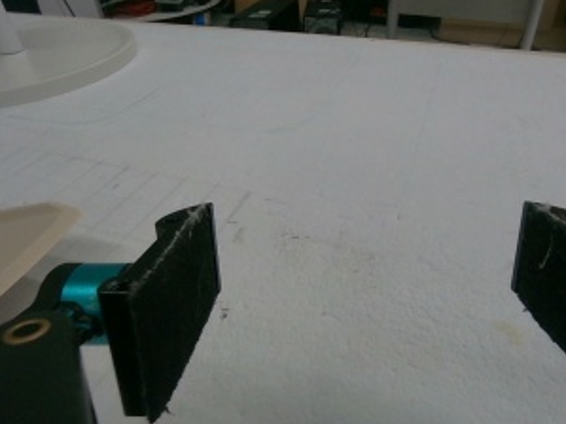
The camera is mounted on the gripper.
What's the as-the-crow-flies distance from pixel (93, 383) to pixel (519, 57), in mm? ~385 millimeters
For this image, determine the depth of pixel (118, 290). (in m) It's 0.067 meters away.
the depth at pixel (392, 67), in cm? It's about 34.0 centimeters away.
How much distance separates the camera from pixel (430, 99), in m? Pixel (430, 99) sits about 0.286 meters away.
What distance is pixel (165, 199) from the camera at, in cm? Its depth is about 21.7 centimeters.
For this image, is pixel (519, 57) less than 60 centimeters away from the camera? yep
